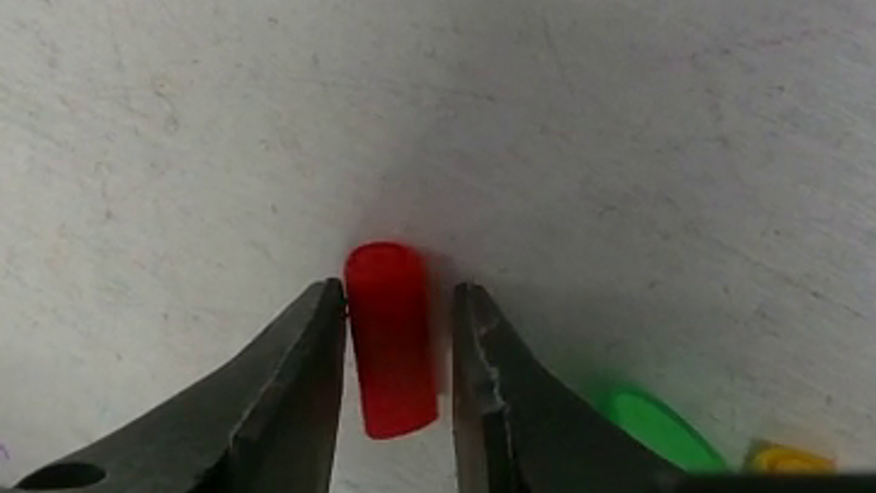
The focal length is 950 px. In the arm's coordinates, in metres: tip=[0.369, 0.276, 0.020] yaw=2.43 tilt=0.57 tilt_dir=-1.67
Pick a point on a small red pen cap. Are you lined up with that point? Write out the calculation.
Small red pen cap: at (383, 274)
Going straight down, the gripper lands at: (396, 307)
Gap right in the picture ≈ -0.001 m
Gap up in the picture ≈ 0.006 m
Picture right, in the arm's axes = (cos(yaw), sin(yaw)) = (cos(2.43), sin(2.43)) = (-0.757, 0.653)
Picture up, in the arm's axes = (-sin(yaw), cos(yaw)) = (-0.653, -0.757)
Move = gap right × picture right + gap up × picture up = -0.001 × (-0.757, 0.653) + 0.006 × (-0.653, -0.757) = (-0.003, -0.005) m
Target = tip + move = (0.369, 0.276) + (-0.003, -0.005) = (0.366, 0.271) m
Distance to move = √((-0.003)² + (-0.005)²) = 0.006 m
Lined up (within 0.02 m)? 0.006 < 0.02, so yes
